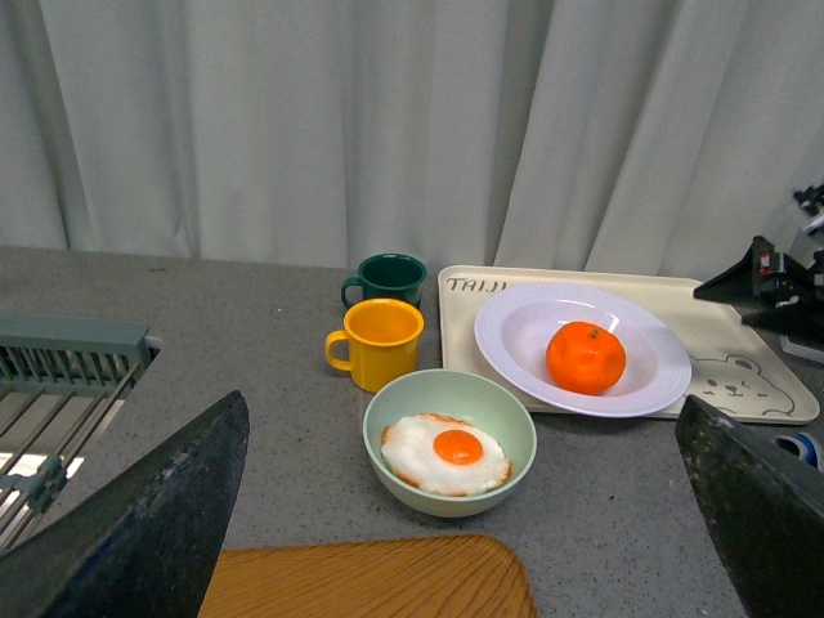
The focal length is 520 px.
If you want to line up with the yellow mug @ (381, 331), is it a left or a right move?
Left.

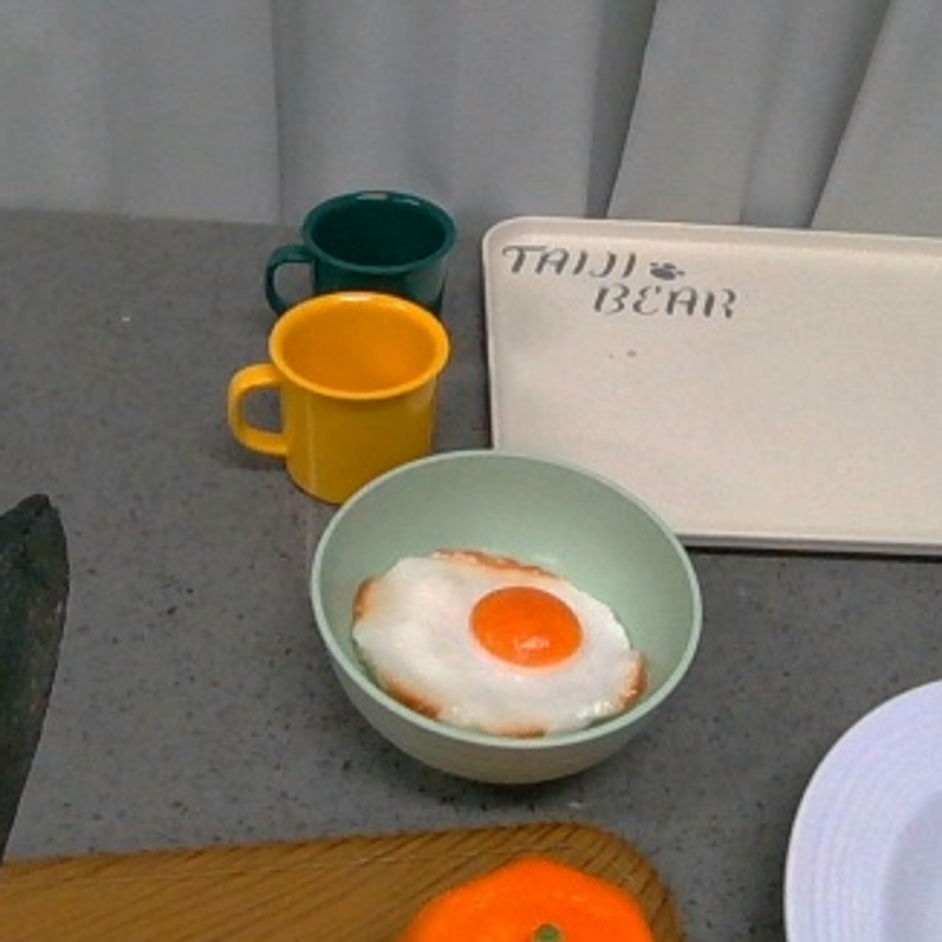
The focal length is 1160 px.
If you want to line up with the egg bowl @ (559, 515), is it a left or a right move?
Right.

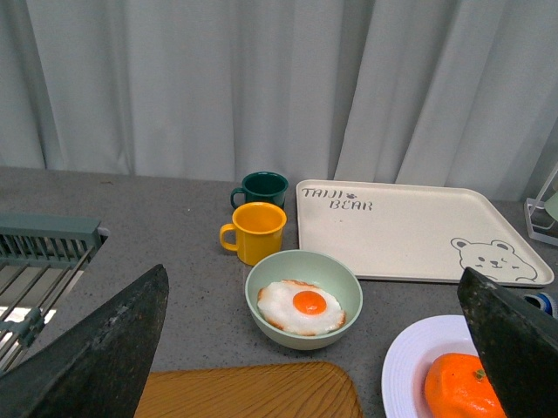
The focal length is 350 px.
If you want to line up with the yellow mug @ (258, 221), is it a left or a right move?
Left.

